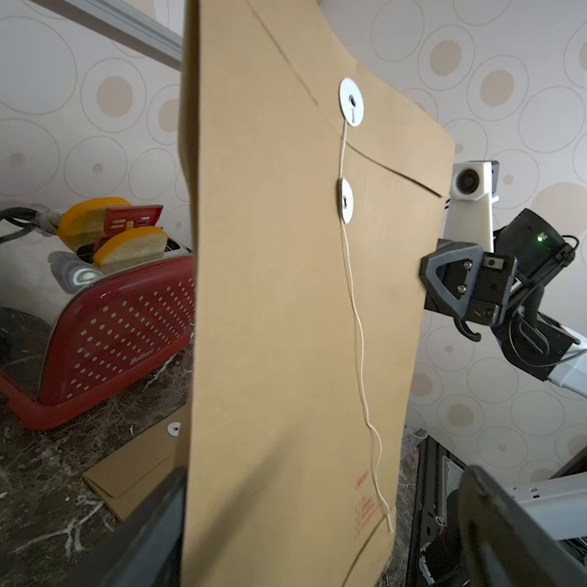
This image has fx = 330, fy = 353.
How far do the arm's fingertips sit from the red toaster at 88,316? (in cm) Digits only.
37.6
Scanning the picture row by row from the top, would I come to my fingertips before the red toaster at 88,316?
no
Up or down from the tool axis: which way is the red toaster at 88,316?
down
